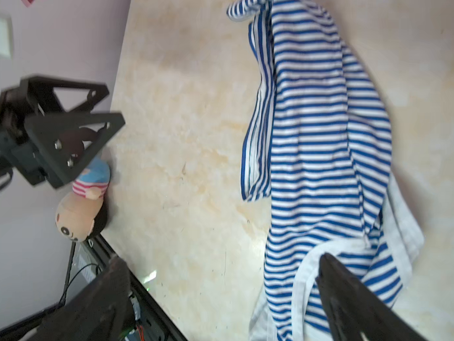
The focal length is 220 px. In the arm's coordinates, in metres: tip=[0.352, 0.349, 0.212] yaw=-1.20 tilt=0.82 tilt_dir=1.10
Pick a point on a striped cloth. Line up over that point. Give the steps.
Striped cloth: pixel (317, 147)
Going straight down, the gripper lands at: (323, 211)
Error right in the image ≈ 0.000 m
Error up in the image ≈ 0.066 m
Image right, in the arm's axes = (cos(yaw), sin(yaw)) = (cos(-1.20), sin(-1.20)) = (0.362, -0.932)
Image up, in the arm's axes = (-sin(yaw), cos(yaw)) = (0.932, 0.362)
Move = error right × image right + error up × image up = 0.000 × (0.362, -0.932) + 0.066 × (0.932, 0.362) = (0.062, 0.024) m
Target = tip + move = (0.352, 0.349) + (0.062, 0.024) = (0.414, 0.373) m
Distance to move = √(0.062² + 0.024²) = 0.066 m
Lined up before the move (within 0.02 m)? 0.066 ≥ 0.02, so no
